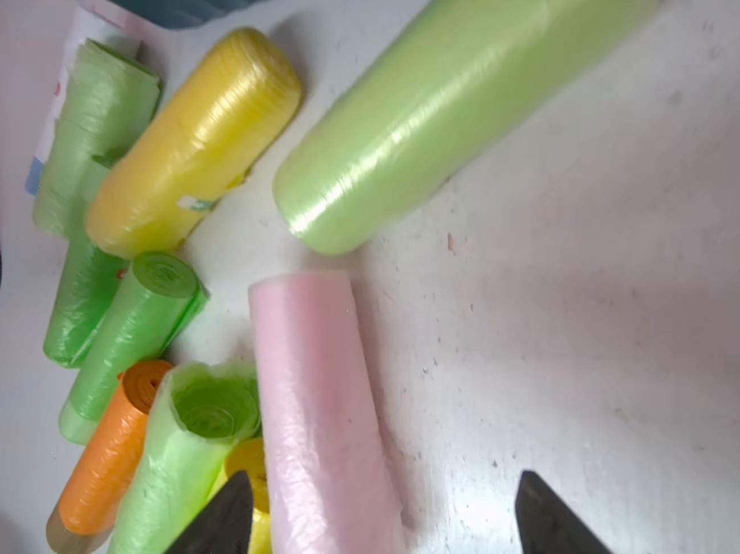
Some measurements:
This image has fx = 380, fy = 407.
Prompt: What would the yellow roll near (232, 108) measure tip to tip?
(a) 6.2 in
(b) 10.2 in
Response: a

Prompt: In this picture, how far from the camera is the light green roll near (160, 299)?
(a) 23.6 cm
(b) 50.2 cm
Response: a

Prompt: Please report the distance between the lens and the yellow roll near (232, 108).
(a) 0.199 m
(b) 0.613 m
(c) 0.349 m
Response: a

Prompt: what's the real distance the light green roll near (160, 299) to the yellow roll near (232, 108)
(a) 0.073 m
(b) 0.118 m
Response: b

